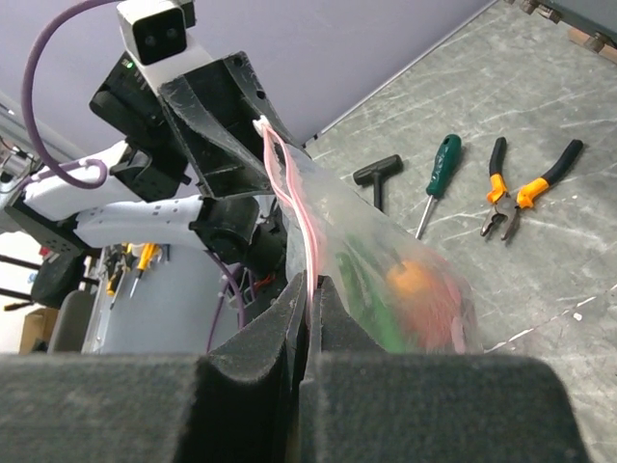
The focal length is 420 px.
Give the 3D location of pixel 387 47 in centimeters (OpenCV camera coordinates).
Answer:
(14.3, -33.4, 75.0)

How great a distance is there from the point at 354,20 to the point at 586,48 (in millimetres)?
368

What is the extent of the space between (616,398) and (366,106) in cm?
57.0

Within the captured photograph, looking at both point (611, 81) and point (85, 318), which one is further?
point (85, 318)

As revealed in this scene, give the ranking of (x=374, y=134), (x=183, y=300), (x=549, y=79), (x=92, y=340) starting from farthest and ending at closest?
(x=92, y=340) > (x=183, y=300) > (x=374, y=134) > (x=549, y=79)

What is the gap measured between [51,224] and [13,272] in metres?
1.54

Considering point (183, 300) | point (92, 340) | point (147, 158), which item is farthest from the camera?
point (92, 340)

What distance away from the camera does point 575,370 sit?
33.1 centimetres

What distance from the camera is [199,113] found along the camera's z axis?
31.8 centimetres

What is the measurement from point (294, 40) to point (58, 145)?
46.6 cm

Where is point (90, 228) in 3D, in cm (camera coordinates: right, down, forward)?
(-30.1, -0.5, 59.1)

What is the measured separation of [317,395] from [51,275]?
202.1cm

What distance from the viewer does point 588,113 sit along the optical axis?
44.7 centimetres

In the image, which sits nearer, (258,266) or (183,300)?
(258,266)

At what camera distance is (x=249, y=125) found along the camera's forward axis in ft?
1.12

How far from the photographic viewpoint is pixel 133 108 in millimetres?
388

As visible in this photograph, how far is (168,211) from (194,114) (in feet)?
0.92

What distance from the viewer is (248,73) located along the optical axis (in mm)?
343

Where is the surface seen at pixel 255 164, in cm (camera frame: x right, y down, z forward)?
(-3.8, -4.9, 30.6)

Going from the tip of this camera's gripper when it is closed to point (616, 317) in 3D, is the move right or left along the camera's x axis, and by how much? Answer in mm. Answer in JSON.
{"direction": "right", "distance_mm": 253}

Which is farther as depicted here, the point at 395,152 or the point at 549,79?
the point at 395,152

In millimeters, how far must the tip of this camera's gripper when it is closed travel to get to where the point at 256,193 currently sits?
198

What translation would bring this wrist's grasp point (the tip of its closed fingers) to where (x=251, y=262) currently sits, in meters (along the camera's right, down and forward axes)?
(-0.082, 0.026, 0.446)

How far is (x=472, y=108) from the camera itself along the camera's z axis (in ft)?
1.85

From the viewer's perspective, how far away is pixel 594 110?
444 mm

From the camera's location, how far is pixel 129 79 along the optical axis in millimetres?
378

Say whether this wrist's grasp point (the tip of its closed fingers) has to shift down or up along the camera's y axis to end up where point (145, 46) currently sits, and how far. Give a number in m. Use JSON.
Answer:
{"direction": "up", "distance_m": 0.159}
